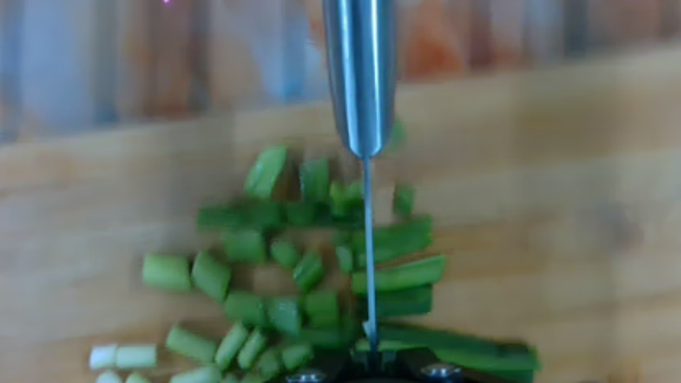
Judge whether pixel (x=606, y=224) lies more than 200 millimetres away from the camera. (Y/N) Y.
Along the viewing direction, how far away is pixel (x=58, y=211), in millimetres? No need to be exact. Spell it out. Three hundred seven millimetres.
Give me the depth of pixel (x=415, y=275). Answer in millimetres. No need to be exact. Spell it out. Two hundred ninety-six millimetres.
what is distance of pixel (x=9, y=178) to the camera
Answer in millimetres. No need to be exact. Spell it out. Three hundred eight millimetres.
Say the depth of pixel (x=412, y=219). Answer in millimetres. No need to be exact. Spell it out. Two hundred ninety-eight millimetres.
